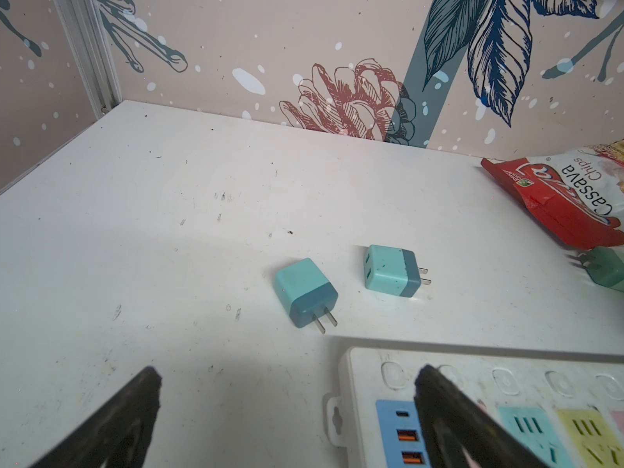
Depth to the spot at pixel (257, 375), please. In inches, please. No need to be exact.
Maybe 8 inches.
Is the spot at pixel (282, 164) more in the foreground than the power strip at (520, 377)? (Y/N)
N
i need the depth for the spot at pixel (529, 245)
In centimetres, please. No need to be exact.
Depth: 37 centimetres.
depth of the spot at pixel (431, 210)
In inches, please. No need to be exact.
It's roughly 15 inches from the lens.
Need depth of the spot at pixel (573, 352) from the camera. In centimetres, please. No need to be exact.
I'd estimate 27 centimetres.
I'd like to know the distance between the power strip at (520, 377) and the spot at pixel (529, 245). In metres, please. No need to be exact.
roughly 0.22 metres
